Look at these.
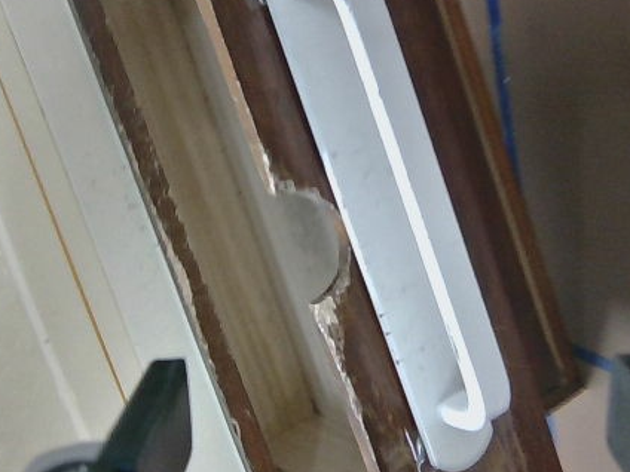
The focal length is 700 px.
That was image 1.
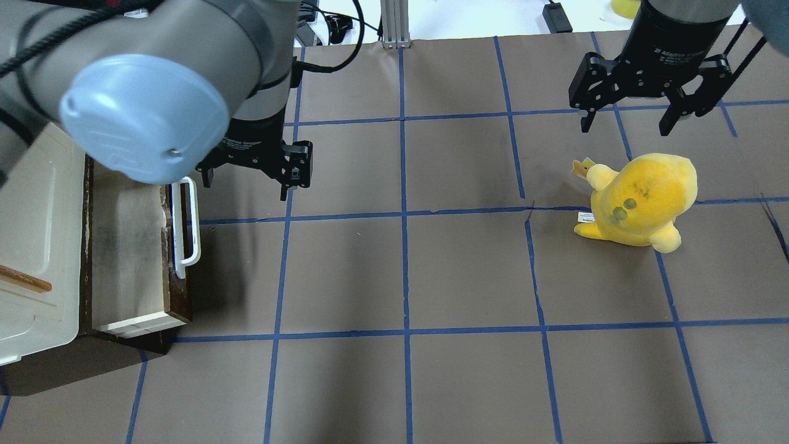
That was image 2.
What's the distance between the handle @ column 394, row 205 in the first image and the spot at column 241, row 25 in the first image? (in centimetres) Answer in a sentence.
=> The distance from the handle @ column 394, row 205 in the first image to the spot at column 241, row 25 in the first image is 7.5cm.
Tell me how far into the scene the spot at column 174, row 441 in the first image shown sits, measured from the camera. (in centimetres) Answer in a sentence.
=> The camera is separated from the spot at column 174, row 441 in the first image shown by 13.1cm.
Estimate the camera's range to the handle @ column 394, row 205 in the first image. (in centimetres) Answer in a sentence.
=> The handle @ column 394, row 205 in the first image has a depth from the camera of 22.5cm.
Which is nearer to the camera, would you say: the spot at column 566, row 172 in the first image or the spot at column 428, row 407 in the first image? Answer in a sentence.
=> In the comparison between the spot at column 566, row 172 in the first image and the spot at column 428, row 407 in the first image, the closer to the camera is the spot at column 428, row 407 in the first image.
